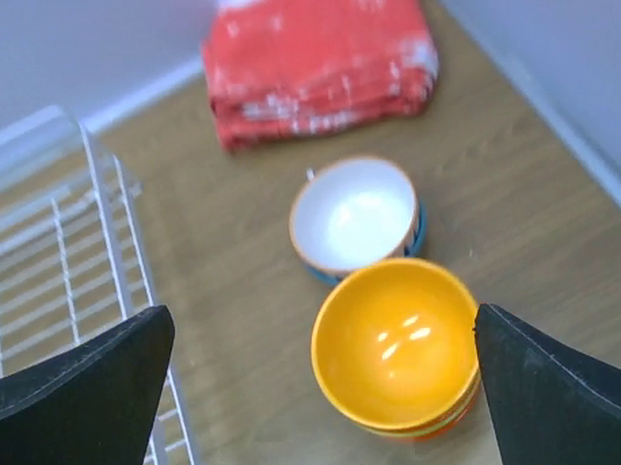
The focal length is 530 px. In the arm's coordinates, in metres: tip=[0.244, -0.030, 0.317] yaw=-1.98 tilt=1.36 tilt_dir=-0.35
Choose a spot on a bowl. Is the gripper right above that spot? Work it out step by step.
Bowl: pixel (358, 216)
Spot straight below the gripper: (422, 428)
Gap right in the picture ≈ -0.051 m
Gap up in the picture ≈ 0.194 m
Picture right, in the arm's axes = (cos(yaw), sin(yaw)) = (cos(-1.98), sin(-1.98)) = (-0.398, -0.917)
Picture up, in the arm's axes = (-sin(yaw), cos(yaw)) = (0.917, -0.398)
Move = gap right × picture right + gap up × picture up = -0.051 × (-0.398, -0.917) + 0.194 × (0.917, -0.398) = (0.198, -0.030) m
New position = tip + move = (0.244, -0.030) + (0.198, -0.030) = (0.442, -0.060) m
Distance to move = √(0.198² + (-0.030)²) = 0.200 m
Lined up (within 0.02 m)? 0.200 ≥ 0.02, so no
